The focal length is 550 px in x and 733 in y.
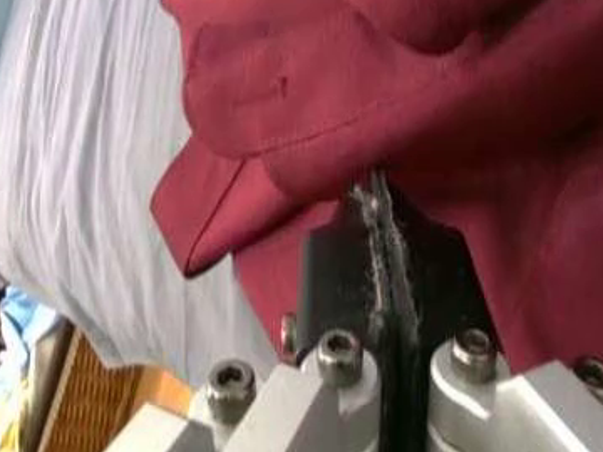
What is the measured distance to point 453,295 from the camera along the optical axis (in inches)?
4.39

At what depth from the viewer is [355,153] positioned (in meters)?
0.167

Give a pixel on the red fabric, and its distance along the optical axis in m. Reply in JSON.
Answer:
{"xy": [592, 67], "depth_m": 0.134}

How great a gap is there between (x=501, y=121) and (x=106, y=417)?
52.35 inches

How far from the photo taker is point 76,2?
0.604 m

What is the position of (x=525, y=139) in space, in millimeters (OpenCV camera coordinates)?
(66, -19, 157)

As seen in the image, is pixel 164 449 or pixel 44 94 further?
pixel 44 94

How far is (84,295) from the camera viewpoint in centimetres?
49.9

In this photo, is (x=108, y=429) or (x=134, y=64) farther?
(x=108, y=429)

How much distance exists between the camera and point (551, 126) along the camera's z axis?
15.2cm

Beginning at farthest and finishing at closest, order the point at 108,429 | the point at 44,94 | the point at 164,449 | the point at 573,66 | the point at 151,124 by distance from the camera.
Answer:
1. the point at 108,429
2. the point at 44,94
3. the point at 151,124
4. the point at 573,66
5. the point at 164,449

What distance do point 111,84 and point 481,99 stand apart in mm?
409

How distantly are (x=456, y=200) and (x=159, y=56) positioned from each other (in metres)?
0.297

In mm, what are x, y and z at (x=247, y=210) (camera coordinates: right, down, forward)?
(-20, -4, 202)

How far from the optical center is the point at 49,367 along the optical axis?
1255 millimetres

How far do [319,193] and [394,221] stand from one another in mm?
47

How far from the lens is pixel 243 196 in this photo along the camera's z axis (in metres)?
0.204

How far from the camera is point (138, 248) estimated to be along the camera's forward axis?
1.319 ft
